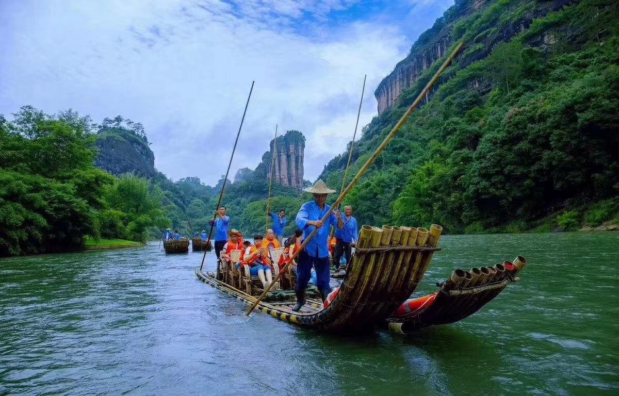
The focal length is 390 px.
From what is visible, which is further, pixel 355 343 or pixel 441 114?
pixel 441 114

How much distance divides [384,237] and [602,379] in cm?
199

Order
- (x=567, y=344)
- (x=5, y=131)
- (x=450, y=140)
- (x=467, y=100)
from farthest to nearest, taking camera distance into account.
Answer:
(x=467, y=100) > (x=450, y=140) > (x=5, y=131) > (x=567, y=344)

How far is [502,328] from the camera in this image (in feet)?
15.0

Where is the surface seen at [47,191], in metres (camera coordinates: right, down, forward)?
(-15.45, -0.38, 22.73)

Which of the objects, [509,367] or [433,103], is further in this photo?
[433,103]

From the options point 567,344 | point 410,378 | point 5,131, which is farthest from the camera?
point 5,131

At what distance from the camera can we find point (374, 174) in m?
66.3

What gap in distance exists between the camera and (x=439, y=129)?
2072 inches

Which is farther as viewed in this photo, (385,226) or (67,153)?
(67,153)

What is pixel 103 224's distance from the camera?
33656 millimetres

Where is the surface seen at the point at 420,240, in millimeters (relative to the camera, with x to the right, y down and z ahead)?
(1090, 414, 3797)

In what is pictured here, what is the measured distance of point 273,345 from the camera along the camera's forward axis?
14.3 feet

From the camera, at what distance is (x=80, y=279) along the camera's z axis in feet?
35.6

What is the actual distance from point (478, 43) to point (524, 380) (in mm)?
75846

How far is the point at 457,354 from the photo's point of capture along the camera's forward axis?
12.1 ft

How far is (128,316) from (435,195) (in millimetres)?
35451

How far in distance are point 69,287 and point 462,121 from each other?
41.9m

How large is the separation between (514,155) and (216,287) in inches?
1081

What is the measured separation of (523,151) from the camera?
28234 millimetres

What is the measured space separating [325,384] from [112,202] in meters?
45.5

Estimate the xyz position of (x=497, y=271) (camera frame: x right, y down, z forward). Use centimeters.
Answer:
(186, 73, 383)

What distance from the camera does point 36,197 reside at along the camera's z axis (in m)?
21.3
